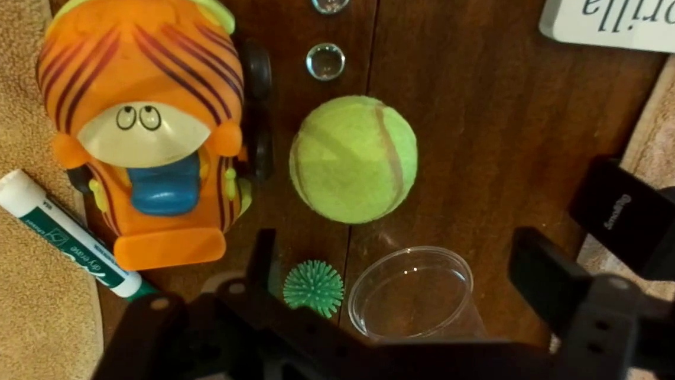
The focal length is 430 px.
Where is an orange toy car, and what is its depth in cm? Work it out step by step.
Pixel: (150, 100)
Opposite edges: (57, 133), (244, 108)
Span in the image = sqrt((244 - 57)^2 + (133 - 108)^2) = 189 px
Actual span ≈ 7.0 cm
Depth = focal length * actual span / span in the image = 430 * 7.0 / 189 = 15.9 cm
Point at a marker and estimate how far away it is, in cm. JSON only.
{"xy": [73, 238], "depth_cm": 22.6}
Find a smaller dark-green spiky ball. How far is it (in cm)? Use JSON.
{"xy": [314, 287], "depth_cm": 26.7}
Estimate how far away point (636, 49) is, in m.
0.23
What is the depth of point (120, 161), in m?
0.16
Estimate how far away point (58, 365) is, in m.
0.29
